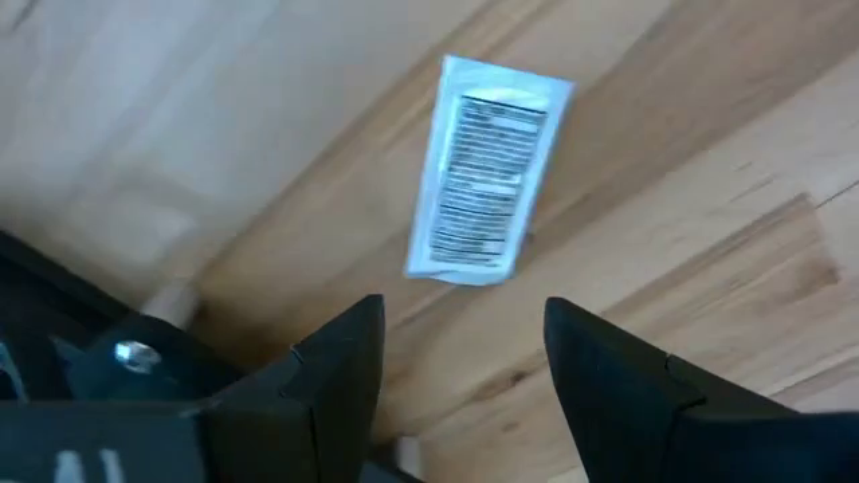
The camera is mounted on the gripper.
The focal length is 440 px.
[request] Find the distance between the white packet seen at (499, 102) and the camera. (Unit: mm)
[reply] 106 millimetres.
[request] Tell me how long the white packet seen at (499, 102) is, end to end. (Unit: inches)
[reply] 2.4 inches.
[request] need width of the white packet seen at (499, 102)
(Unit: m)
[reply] 0.032 metres.
